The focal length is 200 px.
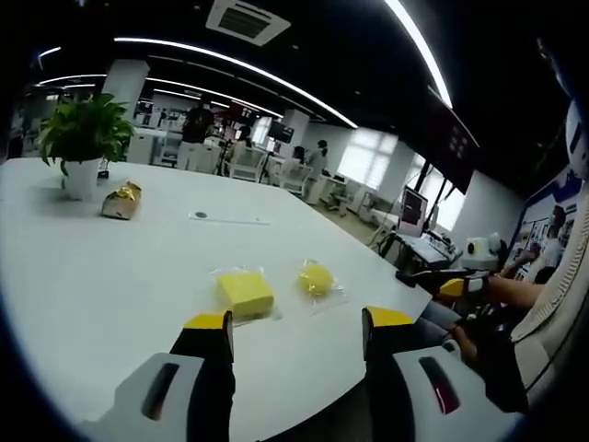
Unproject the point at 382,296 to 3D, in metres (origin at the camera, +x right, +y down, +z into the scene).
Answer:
(0.252, 0.227, 0.515)

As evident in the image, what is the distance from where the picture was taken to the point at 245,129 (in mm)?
3250

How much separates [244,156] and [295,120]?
14.029 feet

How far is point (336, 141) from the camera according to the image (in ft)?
19.642

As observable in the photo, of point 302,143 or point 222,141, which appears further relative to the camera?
point 302,143

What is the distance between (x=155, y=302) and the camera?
9.36 inches

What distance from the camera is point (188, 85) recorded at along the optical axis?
12.678 feet

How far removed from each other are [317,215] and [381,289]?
0.619 meters

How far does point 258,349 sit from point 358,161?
19.049 feet

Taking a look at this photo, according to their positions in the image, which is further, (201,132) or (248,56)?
(248,56)

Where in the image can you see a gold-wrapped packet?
[121,202]

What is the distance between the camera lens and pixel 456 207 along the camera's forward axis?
3.340m

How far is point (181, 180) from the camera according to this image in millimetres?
809

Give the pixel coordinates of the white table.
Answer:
(101, 276)

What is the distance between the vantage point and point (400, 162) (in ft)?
14.683

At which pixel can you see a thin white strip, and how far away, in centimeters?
[230, 220], 63.2 centimeters

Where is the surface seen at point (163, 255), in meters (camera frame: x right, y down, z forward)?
(-0.293, 0.074, 0.345)

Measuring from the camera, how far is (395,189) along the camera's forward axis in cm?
455.1

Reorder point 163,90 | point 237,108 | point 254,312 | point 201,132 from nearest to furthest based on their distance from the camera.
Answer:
1. point 254,312
2. point 201,132
3. point 237,108
4. point 163,90

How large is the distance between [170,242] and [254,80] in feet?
19.041

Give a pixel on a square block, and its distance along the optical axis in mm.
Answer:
[246,294], 304 mm

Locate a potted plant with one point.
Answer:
[83,140]
